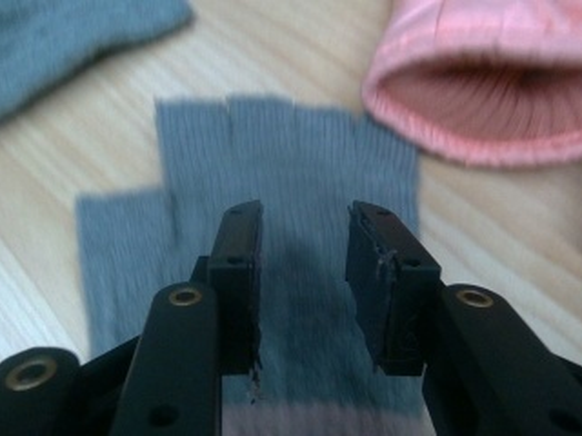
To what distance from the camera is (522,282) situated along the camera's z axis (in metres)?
0.135

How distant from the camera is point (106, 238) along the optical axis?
0.115 m

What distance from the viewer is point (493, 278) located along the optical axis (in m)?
0.135

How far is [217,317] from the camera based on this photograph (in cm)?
6.3

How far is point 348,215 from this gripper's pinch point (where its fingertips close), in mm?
17

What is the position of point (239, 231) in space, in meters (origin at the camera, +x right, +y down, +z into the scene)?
(-0.011, 0.003, 0.082)

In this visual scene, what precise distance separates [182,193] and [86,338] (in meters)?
0.049

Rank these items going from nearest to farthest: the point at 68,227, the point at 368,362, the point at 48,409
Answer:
the point at 48,409 < the point at 368,362 < the point at 68,227

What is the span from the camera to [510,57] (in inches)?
4.45

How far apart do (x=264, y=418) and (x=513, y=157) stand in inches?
4.64

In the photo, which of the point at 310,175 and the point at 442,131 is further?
the point at 442,131

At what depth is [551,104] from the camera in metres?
0.134

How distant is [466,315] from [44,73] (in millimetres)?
154

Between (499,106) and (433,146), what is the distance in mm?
23

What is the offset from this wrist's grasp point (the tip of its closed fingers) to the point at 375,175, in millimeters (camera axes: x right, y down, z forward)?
(25, -20, 16)

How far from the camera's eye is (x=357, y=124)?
0.137 meters

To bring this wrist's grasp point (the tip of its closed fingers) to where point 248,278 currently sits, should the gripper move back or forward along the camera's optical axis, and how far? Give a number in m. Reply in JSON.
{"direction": "back", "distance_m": 0.042}

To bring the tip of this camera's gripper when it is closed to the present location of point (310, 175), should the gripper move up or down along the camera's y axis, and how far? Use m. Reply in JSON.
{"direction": "up", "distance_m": 0.019}

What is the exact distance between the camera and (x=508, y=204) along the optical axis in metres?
0.146

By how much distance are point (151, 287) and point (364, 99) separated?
92 millimetres

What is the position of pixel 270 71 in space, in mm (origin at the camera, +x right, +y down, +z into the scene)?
(-9, -59, 160)

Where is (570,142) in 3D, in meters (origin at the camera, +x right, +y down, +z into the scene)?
(0.092, -0.025, 0.136)

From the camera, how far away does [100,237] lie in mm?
116

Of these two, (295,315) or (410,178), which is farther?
(410,178)

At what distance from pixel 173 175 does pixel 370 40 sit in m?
0.109

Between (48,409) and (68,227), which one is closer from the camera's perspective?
(48,409)

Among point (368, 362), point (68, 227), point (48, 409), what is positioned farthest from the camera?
point (68, 227)
